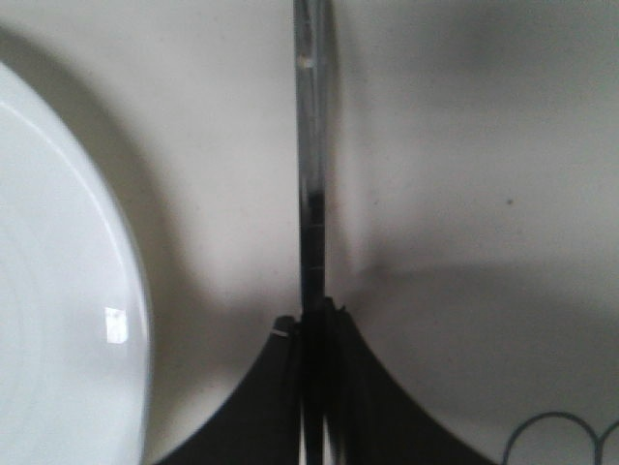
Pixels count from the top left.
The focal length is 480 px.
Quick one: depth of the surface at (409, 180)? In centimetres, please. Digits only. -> 12.9
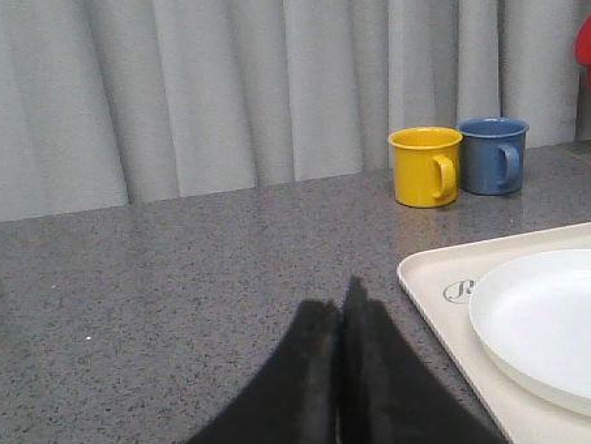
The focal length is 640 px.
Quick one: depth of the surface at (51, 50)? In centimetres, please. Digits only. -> 67.3
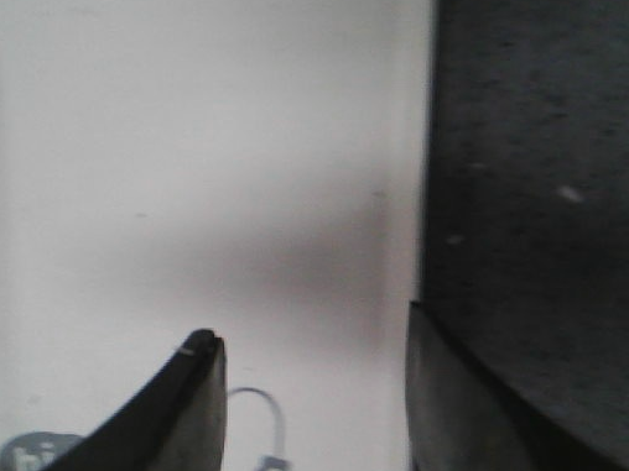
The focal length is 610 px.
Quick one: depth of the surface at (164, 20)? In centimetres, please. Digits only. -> 18.7
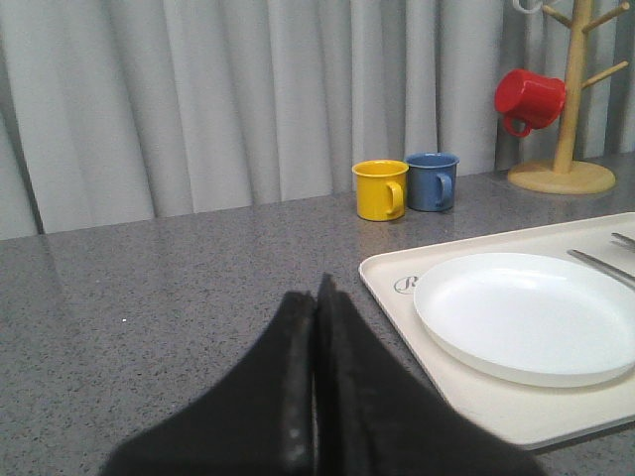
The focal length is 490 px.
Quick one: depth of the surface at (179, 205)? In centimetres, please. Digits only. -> 74.8
